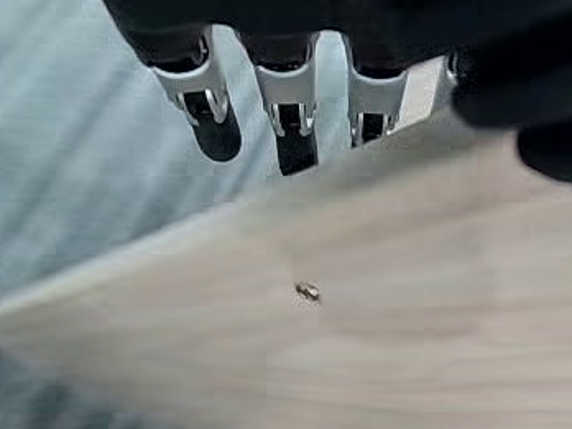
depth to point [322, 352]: 225 mm.
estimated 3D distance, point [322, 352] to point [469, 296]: 97 mm.
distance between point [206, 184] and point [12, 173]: 251 mm.
